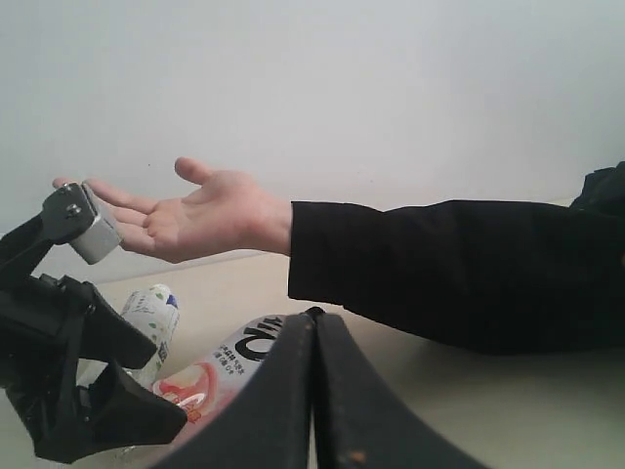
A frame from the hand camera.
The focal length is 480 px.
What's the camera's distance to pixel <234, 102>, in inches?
Approximately 24 inches

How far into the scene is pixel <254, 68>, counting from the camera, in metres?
Approximately 0.58 metres

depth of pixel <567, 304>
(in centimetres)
Approximately 33 centimetres

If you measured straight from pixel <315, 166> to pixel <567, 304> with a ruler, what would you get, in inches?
Approximately 15 inches

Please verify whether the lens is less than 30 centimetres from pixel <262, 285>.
No

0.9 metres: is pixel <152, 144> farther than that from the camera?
No

